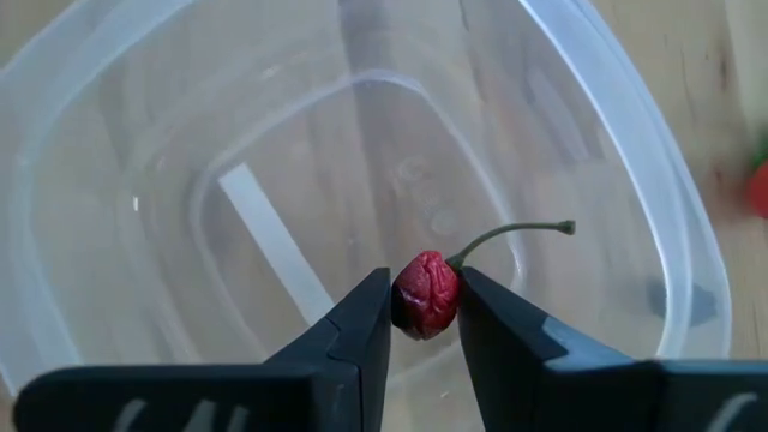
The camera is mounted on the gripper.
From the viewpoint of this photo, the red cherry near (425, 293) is 9.7 centimetres away.
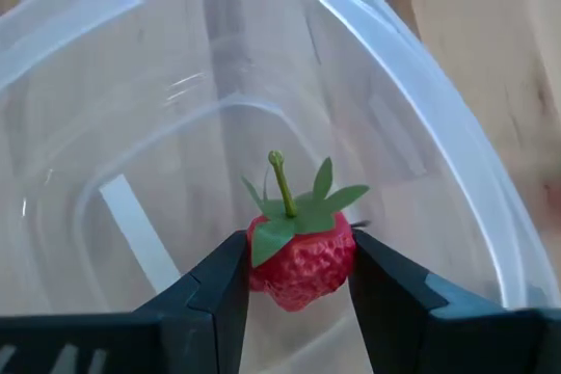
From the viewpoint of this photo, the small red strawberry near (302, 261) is 8.9 centimetres away.
